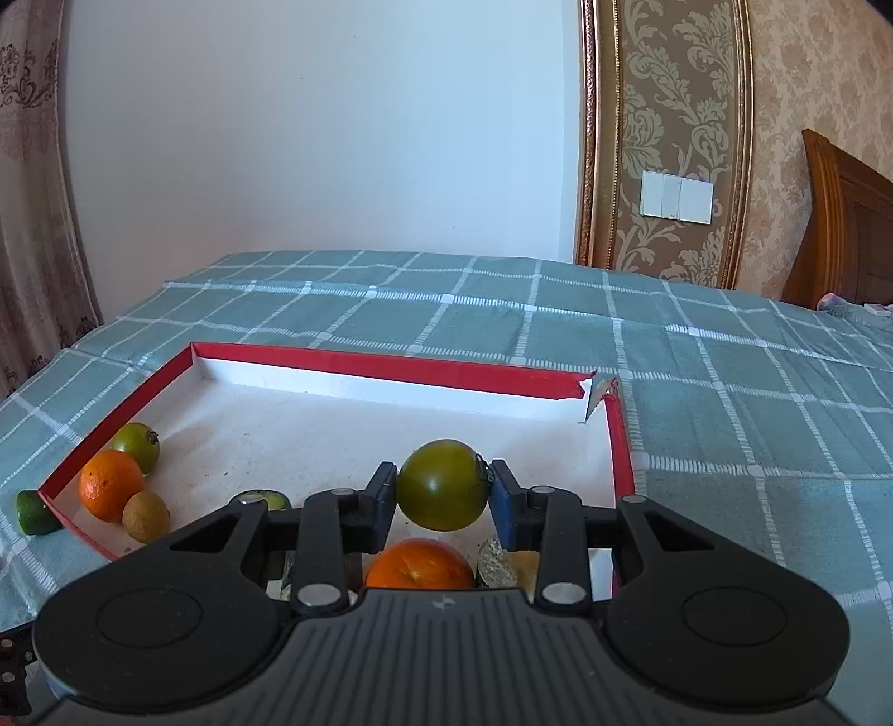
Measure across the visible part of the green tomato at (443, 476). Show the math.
True span ≈ 3.0 cm
Opposite edges: (443, 439), (443, 531)
Span in the image = 531 − 439 = 92 px
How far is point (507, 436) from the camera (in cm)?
25.3
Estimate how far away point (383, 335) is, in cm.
38.3
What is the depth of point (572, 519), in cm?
8.1
